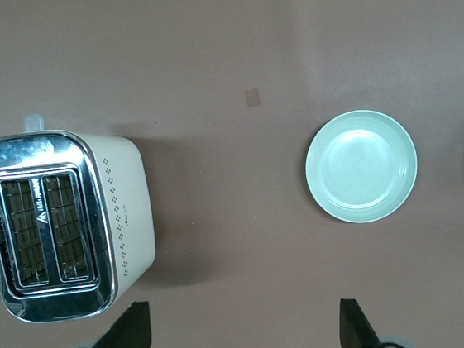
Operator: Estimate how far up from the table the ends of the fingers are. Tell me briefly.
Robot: To bring its tips level with the table, the hand must descend 16.7 in.
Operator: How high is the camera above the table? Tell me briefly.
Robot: The lens's height over the table is 22.9 in.
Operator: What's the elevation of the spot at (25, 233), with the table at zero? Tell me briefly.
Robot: The spot at (25, 233) is 6.8 in above the table.
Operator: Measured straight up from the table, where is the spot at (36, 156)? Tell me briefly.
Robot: Relative to the table, the height of the spot at (36, 156) is 7.3 in.
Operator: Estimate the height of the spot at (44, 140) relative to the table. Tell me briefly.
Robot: Measured up from the table, the spot at (44, 140) is at 7.3 in.
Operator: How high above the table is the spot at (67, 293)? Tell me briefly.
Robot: Relative to the table, the height of the spot at (67, 293) is 7.3 in.
